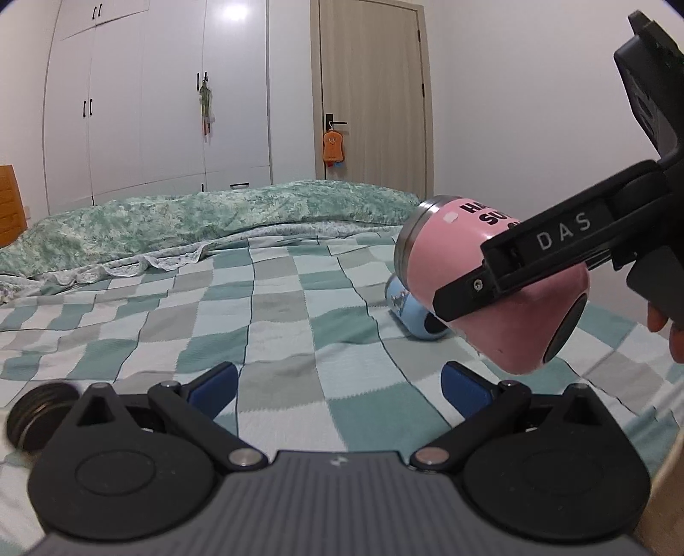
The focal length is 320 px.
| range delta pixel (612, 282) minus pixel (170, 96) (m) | -0.52 |
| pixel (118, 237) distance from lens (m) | 0.87 |
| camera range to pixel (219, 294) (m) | 0.61 |
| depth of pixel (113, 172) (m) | 1.65 |
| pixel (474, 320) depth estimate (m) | 0.16 |
